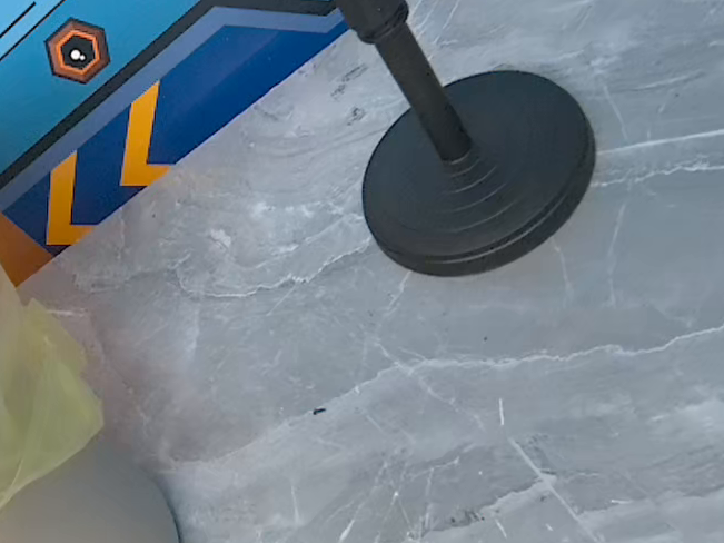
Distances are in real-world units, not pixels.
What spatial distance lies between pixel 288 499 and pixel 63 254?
30.7 cm

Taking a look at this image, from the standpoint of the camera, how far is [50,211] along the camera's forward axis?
1.878ft

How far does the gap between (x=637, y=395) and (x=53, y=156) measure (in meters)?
0.415

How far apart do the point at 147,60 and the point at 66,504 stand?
0.330m

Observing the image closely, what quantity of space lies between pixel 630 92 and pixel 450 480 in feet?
0.656

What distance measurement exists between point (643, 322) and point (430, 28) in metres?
0.236

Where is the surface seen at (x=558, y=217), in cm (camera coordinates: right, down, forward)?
(8.4, -2.4, 39.3)

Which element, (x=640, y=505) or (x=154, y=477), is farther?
(x=154, y=477)

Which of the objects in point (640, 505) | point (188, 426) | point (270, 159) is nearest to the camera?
point (640, 505)

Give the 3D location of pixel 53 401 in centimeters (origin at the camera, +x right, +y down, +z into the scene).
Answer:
(-13.3, 5.3, 30.3)

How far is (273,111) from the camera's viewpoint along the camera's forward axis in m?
0.542

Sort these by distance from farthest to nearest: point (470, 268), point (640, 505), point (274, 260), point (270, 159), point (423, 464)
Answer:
point (270, 159)
point (274, 260)
point (470, 268)
point (423, 464)
point (640, 505)

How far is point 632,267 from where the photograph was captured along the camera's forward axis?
371 millimetres

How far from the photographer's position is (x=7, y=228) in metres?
0.566

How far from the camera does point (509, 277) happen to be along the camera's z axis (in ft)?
1.292

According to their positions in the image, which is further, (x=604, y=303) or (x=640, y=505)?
(x=604, y=303)

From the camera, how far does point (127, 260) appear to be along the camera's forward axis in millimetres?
533

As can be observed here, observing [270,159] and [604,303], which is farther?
[270,159]

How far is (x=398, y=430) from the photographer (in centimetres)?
37.5

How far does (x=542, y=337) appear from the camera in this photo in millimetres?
371

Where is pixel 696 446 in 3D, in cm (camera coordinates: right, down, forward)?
(11.6, 6.1, 32.5)

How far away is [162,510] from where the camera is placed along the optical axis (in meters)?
0.387

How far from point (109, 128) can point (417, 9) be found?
0.756ft
